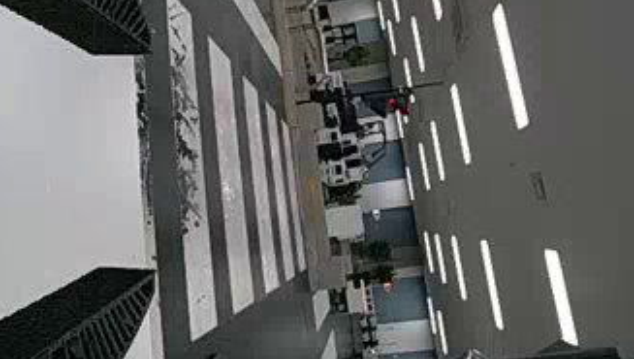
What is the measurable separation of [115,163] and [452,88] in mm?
6641

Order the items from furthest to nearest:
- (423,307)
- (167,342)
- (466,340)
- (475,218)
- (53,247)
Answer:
(423,307) → (466,340) → (475,218) → (167,342) → (53,247)

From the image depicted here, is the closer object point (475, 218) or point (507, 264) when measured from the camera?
point (507, 264)

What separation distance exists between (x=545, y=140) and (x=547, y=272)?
1326 millimetres

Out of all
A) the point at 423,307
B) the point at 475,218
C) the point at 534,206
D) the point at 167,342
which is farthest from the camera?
the point at 423,307

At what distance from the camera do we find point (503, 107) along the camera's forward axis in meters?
4.64

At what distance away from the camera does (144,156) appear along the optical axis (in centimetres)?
221.1

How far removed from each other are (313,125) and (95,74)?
21.330ft

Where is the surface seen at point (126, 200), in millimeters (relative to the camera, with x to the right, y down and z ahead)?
(-299, 33, 656)

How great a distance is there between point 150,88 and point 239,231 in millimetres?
1570

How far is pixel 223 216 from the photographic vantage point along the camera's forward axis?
128.50 inches

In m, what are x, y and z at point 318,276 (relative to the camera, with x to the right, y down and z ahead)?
(0.026, 1.515, 6.693)

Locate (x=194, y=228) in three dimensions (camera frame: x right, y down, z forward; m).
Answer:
(-0.785, 0.310, 2.704)

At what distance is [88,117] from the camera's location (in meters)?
0.59

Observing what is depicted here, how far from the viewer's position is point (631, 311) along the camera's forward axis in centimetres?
282.6

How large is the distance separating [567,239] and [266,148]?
3146 mm

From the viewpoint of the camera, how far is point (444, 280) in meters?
10.43

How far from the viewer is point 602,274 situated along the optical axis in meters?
3.12

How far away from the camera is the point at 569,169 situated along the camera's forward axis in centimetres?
334.7

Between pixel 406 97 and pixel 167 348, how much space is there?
552.9 centimetres

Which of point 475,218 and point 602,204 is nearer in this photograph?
point 602,204

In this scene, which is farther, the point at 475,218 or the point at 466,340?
the point at 466,340

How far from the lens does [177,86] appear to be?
8.953ft
